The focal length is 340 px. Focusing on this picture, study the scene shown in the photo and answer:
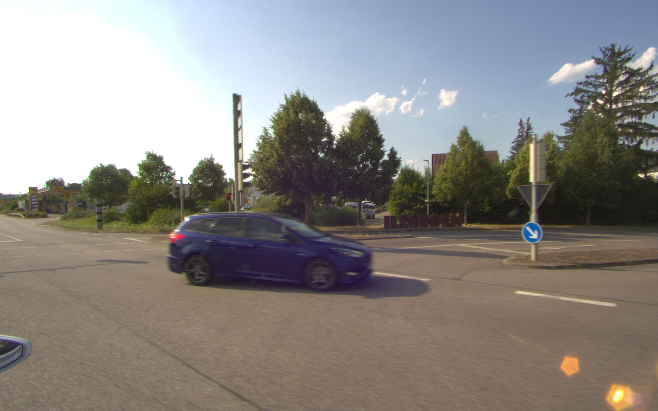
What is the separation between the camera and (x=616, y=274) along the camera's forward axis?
27.8 feet

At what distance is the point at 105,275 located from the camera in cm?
814

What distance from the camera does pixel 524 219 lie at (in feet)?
108

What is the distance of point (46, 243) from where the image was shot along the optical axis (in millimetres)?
16240

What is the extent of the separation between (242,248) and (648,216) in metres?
40.4

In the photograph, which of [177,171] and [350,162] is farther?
[177,171]

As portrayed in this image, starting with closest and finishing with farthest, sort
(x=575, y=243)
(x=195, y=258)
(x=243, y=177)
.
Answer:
(x=195, y=258), (x=243, y=177), (x=575, y=243)

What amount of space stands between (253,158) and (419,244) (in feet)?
45.0

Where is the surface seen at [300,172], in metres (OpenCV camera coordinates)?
(-2.05, -2.67, 23.73)

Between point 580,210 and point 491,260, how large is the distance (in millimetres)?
29125

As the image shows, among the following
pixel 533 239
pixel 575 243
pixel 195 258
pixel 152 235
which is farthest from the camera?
pixel 152 235

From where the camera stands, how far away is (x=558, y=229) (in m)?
27.9

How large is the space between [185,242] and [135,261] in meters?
4.61

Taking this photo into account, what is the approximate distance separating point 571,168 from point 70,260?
38271 millimetres

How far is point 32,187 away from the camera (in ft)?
231

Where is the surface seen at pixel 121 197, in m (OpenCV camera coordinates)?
(-33.32, -2.21, 53.98)

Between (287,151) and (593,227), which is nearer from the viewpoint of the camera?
(287,151)

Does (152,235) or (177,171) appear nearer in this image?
(152,235)

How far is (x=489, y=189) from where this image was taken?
28.7 metres

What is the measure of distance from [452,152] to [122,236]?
26.0 metres

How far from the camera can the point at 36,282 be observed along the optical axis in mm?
7474

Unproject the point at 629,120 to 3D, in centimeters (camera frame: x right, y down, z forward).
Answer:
(2961, -868, 3327)

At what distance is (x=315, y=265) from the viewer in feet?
20.7
